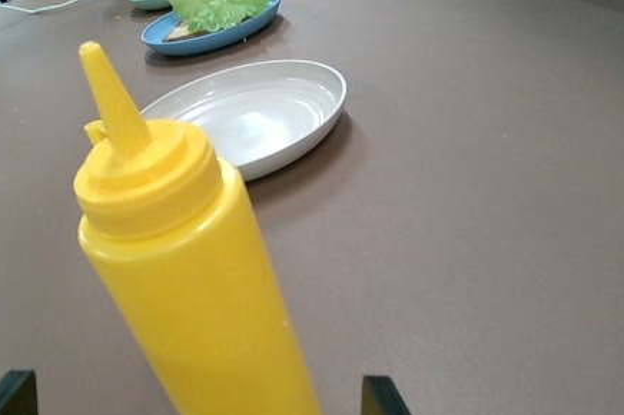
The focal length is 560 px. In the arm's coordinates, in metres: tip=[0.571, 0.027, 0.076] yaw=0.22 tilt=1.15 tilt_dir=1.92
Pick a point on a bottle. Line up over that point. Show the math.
Bottle: pixel (196, 314)
Going straight down, the gripper lands at: (204, 387)
Offset right in the picture ≈ 0.008 m
Offset up in the picture ≈ -0.001 m
Picture right, in the arm's axes = (cos(yaw), sin(yaw)) = (cos(0.22), sin(0.22)) = (0.976, 0.218)
Picture up, in the arm's axes = (-sin(yaw), cos(yaw)) = (-0.218, 0.976)
Move = offset right × picture right + offset up × picture up = 0.008 × (0.976, 0.218) + (-0.001) × (-0.218, 0.976) = (0.008, 0.001) m
Goal = tip + move = (0.571, 0.027) + (0.008, 0.001) = (0.579, 0.028) m
Distance to move = √(0.008² + 0.001²) = 0.008 m
Lined up to begin with (within 0.02 m)? 0.008 < 0.02, so yes
